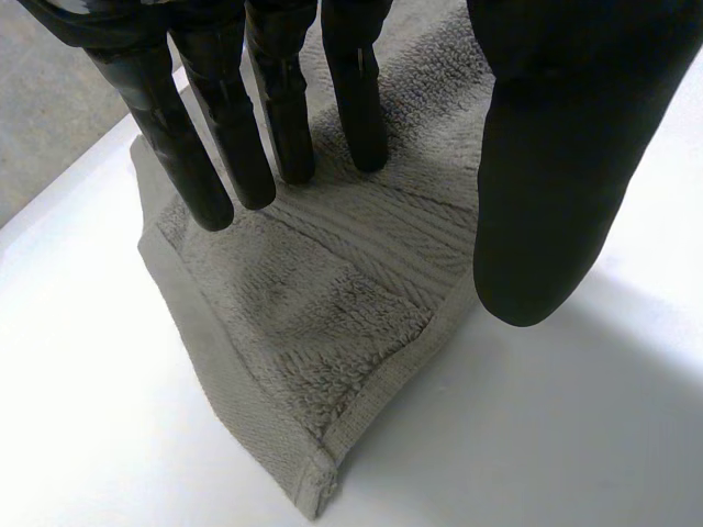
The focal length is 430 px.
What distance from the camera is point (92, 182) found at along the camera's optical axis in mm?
463

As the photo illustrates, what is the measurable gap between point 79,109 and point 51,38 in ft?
0.283

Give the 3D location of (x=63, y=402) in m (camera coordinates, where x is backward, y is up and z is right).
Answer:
(-0.229, -0.073, -0.155)

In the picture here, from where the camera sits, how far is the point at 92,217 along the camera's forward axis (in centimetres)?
38.4

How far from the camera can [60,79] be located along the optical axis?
56.8cm

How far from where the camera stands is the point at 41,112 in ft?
1.877

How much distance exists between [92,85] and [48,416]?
526 millimetres

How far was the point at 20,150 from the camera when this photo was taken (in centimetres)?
57.8

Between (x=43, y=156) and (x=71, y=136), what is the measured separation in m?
0.046

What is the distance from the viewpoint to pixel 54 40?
54.9cm

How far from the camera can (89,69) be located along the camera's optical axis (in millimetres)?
579

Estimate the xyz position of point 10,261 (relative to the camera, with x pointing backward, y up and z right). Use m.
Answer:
(-0.456, 0.006, -0.365)

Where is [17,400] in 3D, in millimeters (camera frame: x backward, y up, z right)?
(-254, -79, -200)

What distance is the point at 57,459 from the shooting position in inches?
8.12

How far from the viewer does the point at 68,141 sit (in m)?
0.601
